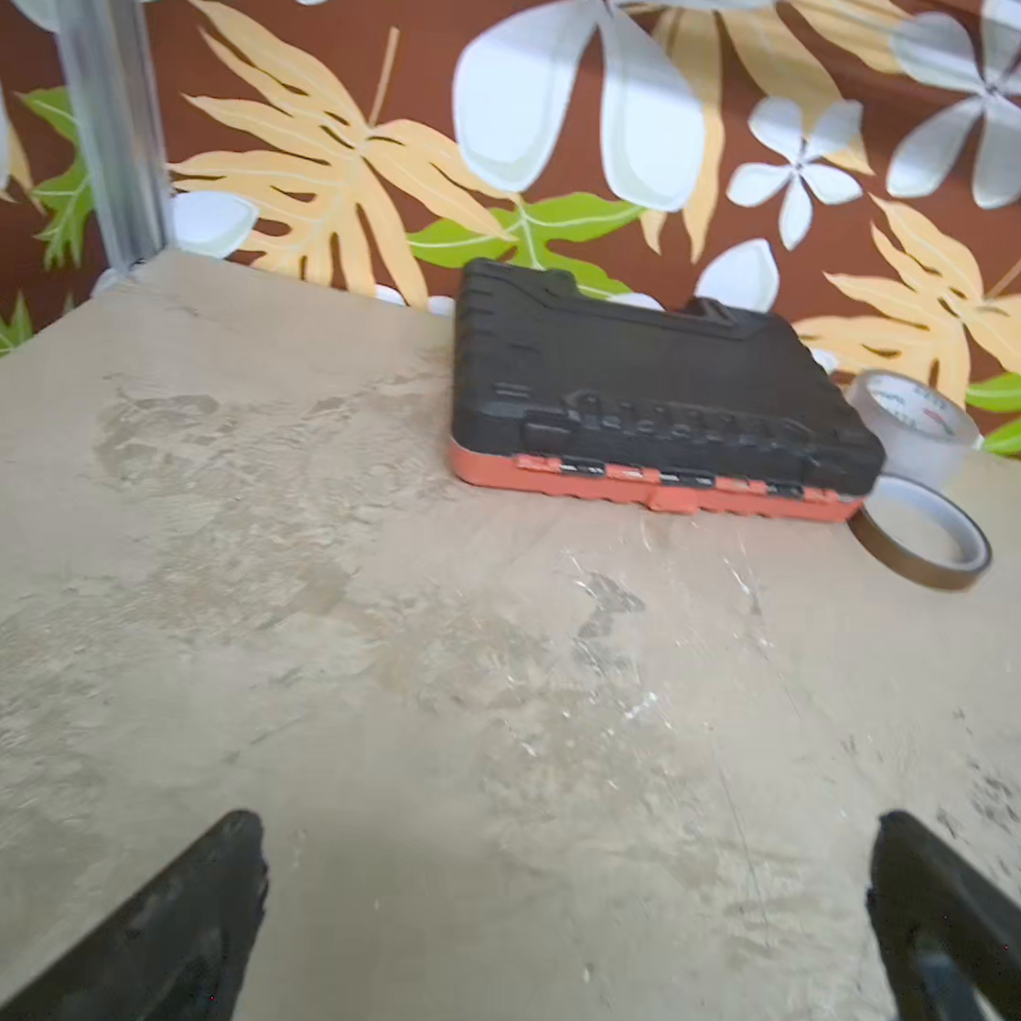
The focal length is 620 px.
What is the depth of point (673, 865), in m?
0.23
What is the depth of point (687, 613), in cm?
32.3
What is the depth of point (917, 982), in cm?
8.3
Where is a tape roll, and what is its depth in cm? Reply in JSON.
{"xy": [928, 433], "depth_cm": 48.8}
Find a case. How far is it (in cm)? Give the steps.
Pixel: (683, 410)
Edge pixels: (454, 368), (864, 426)
Size in the image = sqrt((864 - 454)^2 + (426 - 368)^2) = 414 px
Real size: about 25.4 cm
Depth = focal length * real size / size in the image = 620 * 25.4 / 414 = 38.0 cm
